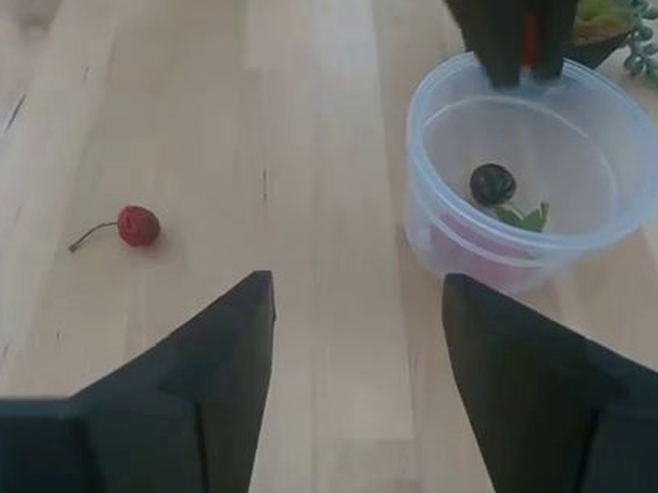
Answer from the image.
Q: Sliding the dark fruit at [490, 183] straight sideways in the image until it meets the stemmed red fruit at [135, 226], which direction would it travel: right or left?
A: left
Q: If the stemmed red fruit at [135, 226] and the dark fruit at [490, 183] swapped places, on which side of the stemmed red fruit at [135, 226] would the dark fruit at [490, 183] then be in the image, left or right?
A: left
